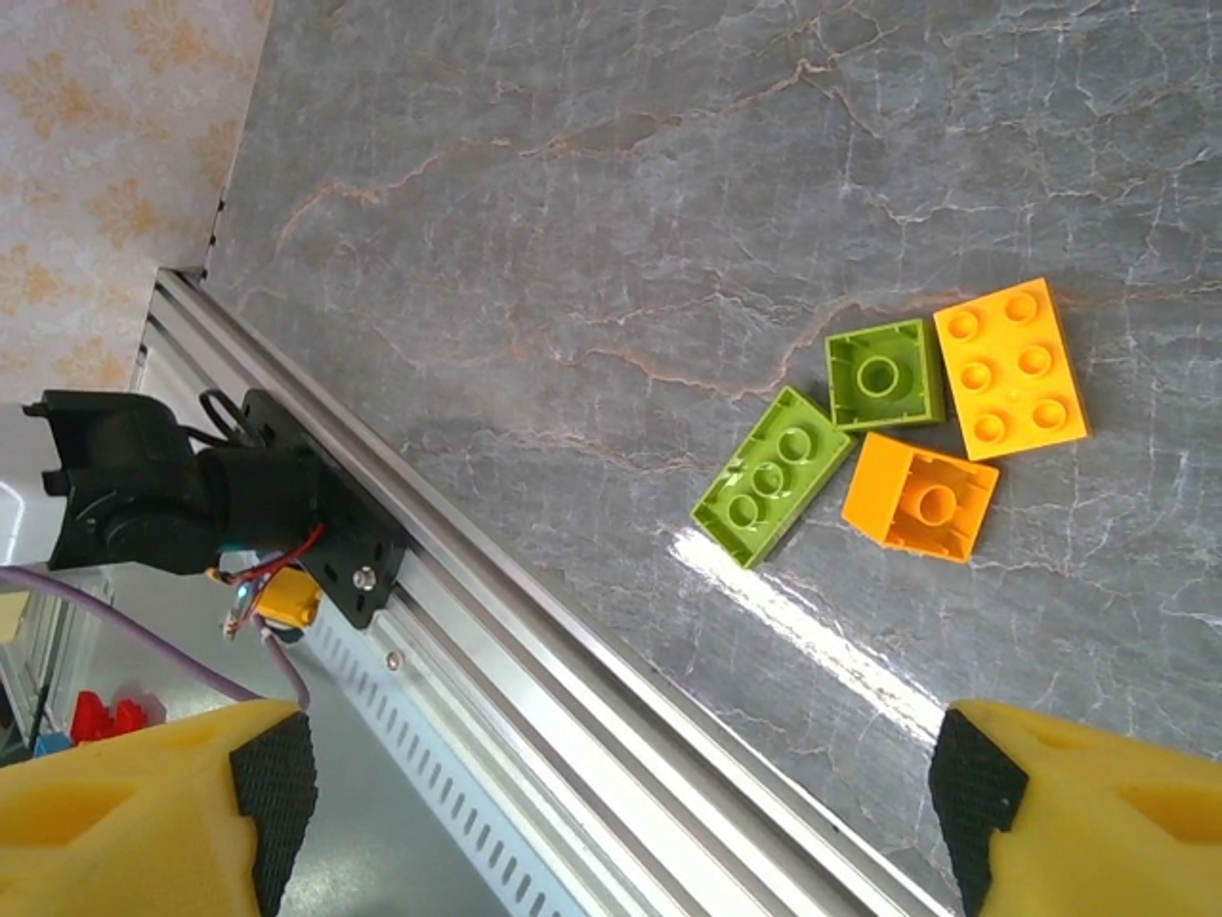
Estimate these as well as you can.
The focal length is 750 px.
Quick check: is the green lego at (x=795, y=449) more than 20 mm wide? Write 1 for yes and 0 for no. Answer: 1
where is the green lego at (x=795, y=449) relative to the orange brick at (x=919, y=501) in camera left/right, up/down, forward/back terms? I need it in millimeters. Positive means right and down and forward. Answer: -29, -16, 40
